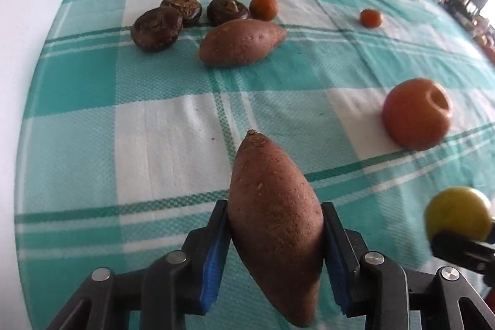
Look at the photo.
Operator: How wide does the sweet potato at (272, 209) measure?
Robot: 3.7cm.
